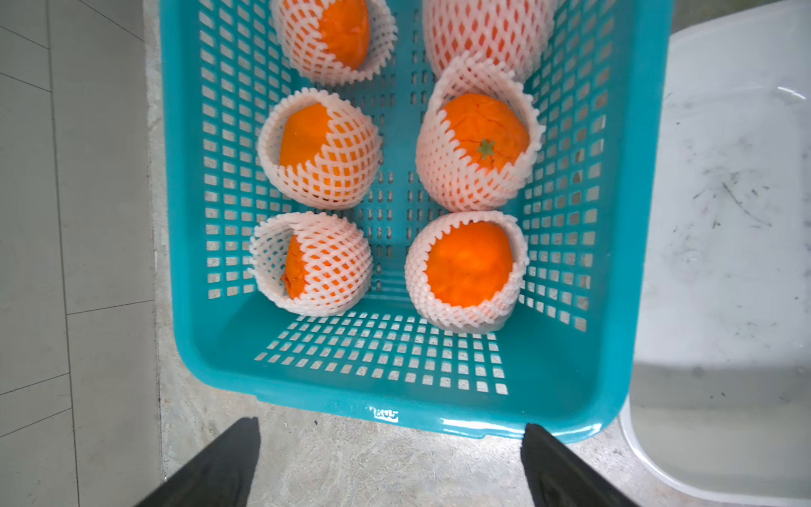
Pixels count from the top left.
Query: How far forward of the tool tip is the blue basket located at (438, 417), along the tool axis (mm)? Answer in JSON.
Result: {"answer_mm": 38}
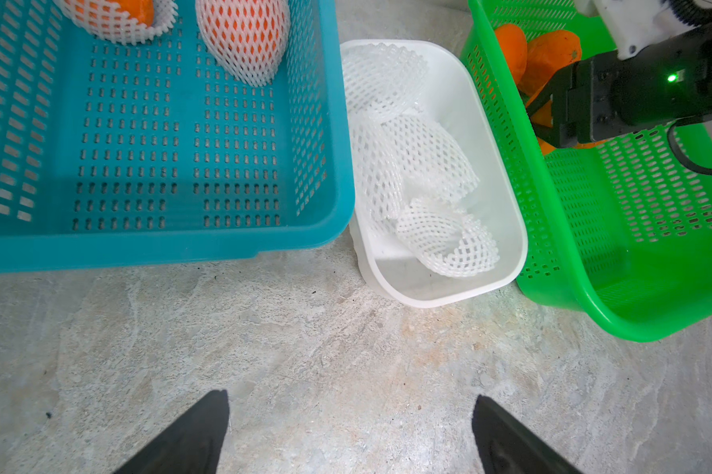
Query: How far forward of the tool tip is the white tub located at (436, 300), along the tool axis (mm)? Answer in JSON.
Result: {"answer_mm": 108}
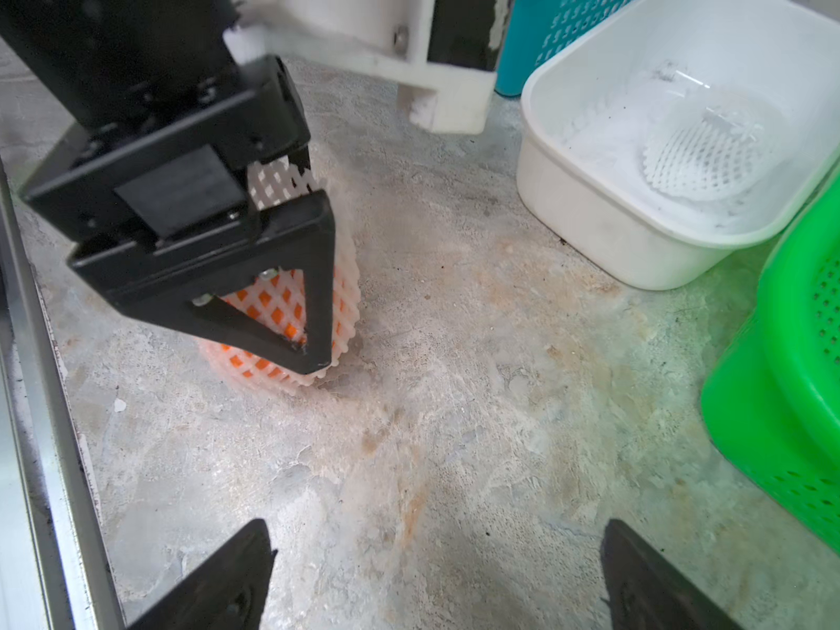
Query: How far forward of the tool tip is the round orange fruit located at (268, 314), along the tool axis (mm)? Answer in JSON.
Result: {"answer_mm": 74}
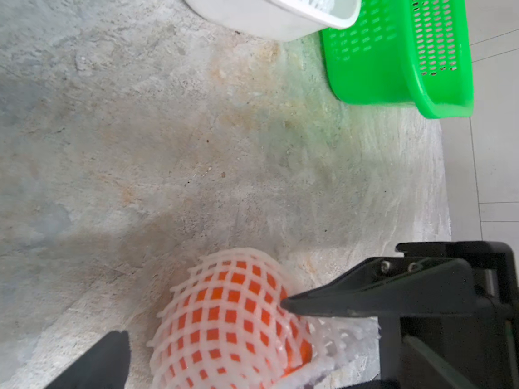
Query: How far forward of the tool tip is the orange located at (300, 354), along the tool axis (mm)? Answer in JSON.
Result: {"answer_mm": 27}
